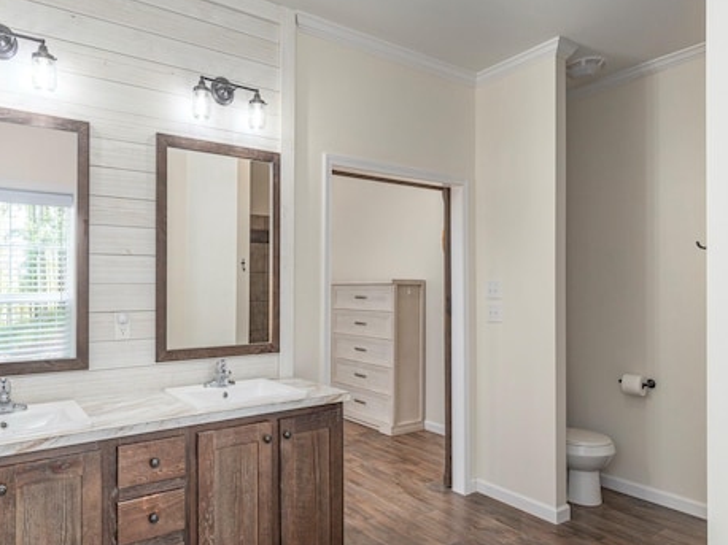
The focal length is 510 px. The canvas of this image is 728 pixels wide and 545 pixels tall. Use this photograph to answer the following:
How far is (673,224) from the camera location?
3.53 metres

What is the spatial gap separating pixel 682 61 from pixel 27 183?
379cm

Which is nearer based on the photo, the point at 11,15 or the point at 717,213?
the point at 717,213

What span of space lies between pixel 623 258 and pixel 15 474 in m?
3.72

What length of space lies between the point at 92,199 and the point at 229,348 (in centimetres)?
94

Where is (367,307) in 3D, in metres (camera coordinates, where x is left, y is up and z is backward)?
(-0.02, -0.34, -5.03)

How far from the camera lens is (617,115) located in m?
3.82

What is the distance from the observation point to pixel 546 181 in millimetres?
3284

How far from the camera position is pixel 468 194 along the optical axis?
3675 mm

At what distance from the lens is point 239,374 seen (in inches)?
99.8

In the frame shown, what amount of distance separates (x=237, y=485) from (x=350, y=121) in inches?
81.7

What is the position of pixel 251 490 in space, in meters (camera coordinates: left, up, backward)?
(0.46, -0.89, -2.06)

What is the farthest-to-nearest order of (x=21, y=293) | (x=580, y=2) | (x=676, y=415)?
(x=676, y=415) → (x=580, y=2) → (x=21, y=293)

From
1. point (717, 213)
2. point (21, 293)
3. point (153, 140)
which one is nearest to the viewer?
point (717, 213)

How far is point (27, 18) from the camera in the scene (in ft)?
6.47

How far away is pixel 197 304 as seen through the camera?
2.41 m

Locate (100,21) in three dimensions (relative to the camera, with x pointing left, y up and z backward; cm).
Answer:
(115, 110, -216)

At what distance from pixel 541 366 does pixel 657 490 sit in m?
1.21

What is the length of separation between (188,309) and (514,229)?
7.08 ft

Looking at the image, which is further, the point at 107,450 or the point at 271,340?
the point at 271,340

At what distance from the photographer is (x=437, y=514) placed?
3.22 meters

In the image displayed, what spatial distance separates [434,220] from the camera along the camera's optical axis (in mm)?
4864

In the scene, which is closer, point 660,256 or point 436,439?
point 660,256
